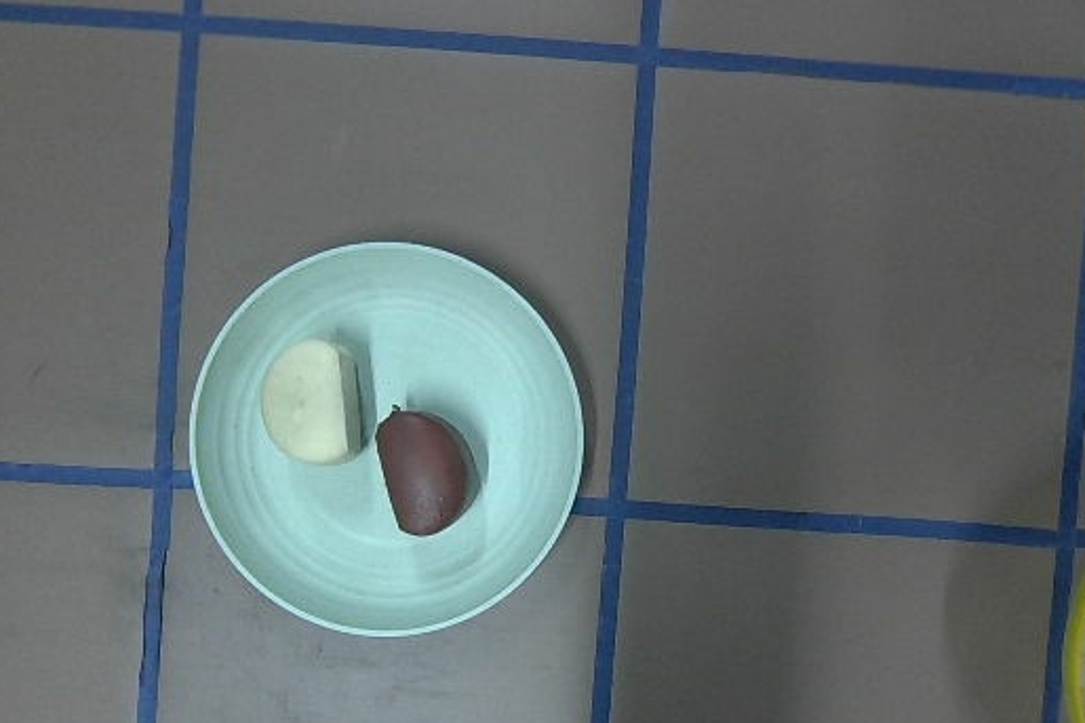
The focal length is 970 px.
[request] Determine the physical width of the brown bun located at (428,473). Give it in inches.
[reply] 1.7 in
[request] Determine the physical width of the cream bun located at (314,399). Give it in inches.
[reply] 1.9 in
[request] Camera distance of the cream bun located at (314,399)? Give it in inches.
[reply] 18.9 in
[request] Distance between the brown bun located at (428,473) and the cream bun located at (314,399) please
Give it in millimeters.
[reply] 67 mm
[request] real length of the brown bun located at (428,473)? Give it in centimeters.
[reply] 6.2 cm
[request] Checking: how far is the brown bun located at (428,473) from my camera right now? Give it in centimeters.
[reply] 47.8 cm
